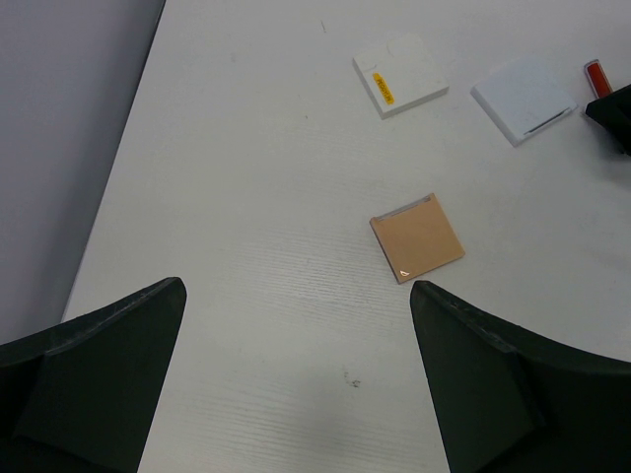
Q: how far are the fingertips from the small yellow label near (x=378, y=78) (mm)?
319
